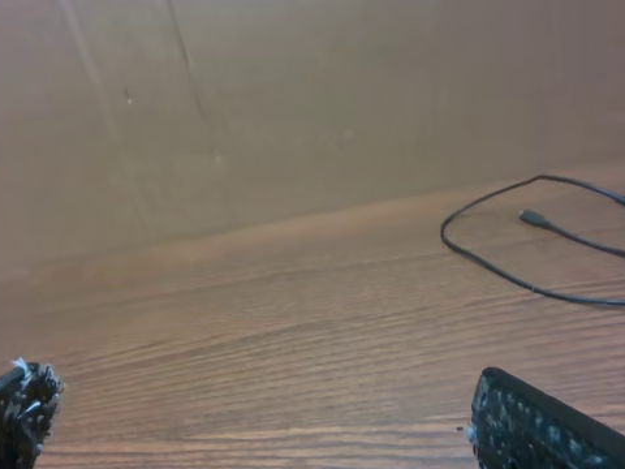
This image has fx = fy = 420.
Q1. depth from camera for pixel column 1, row 71
A: 95.3 cm
B: 55.5 cm
C: 163.5 cm
D: 280.7 cm
A1. B

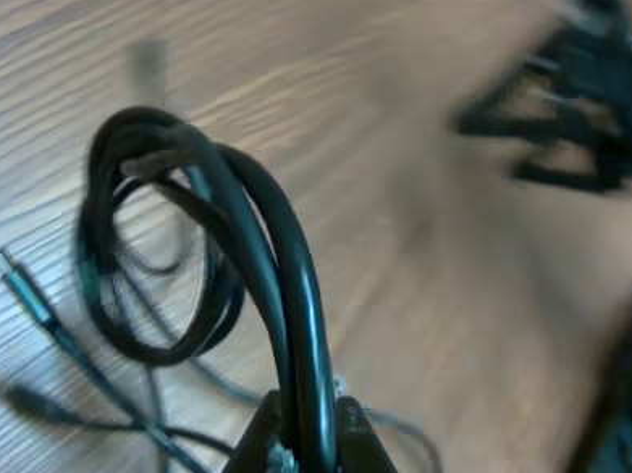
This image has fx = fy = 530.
Q2. depth from camera for pixel column 403, row 412
A: 34.2 cm
B: 63.4 cm
A2. A

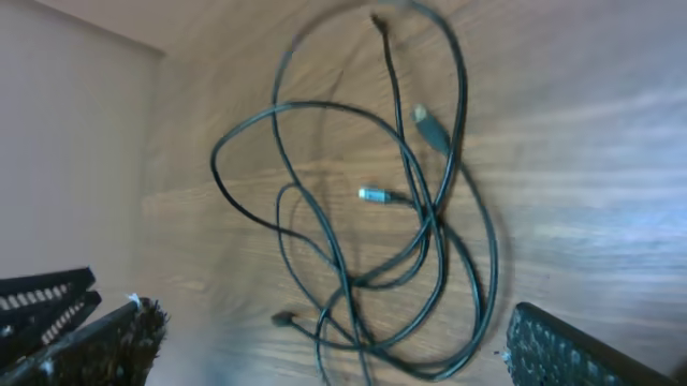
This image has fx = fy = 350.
Q3. depth from camera for pixel column 532, row 212
A: 95.9 cm
B: 20.5 cm
C: 44.3 cm
D: 9.4 cm
A3. B

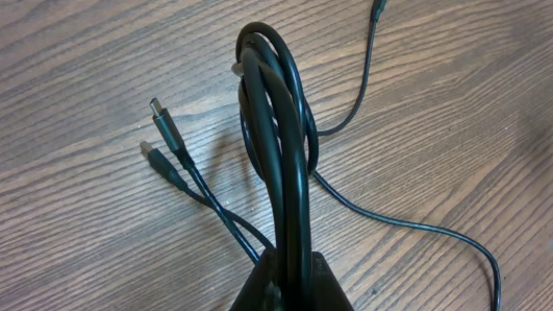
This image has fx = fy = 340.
Q4. depth from camera for pixel column 170, row 85
A: 43.2 cm
B: 27.4 cm
A4. B

